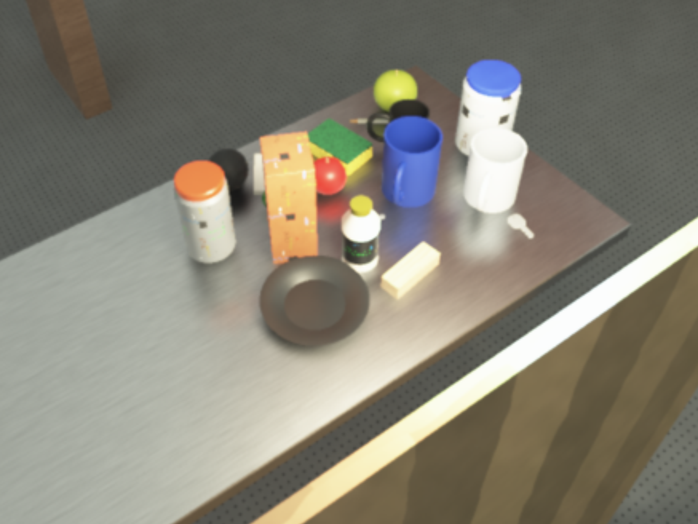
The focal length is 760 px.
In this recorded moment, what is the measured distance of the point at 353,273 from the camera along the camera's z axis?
3.621 feet

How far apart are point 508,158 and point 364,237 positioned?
0.30 m

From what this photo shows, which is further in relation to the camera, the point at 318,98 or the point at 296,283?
the point at 318,98

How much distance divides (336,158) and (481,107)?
241mm

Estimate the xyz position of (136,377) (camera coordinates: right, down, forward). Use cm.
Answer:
(-28.3, 15.3, 101.0)

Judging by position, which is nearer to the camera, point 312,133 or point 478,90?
point 478,90

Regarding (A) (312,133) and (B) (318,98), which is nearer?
(A) (312,133)

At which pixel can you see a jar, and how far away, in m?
(205, 211), 1.038 m

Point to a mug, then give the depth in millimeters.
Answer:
(411, 168), 1142 millimeters

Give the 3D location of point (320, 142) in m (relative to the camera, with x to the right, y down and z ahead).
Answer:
(-0.048, -0.200, 1.255)

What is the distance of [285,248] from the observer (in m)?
1.11

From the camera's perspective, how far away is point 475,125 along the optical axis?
4.005 feet

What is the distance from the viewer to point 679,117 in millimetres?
2592

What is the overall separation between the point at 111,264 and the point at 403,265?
0.44m

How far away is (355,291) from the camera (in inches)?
42.91

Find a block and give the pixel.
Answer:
(409, 270)

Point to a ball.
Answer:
(232, 166)

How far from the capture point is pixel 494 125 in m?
1.21

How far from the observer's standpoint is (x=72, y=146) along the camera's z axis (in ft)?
8.12

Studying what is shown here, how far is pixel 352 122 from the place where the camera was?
4.364 ft

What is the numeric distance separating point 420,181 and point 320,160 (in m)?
0.16
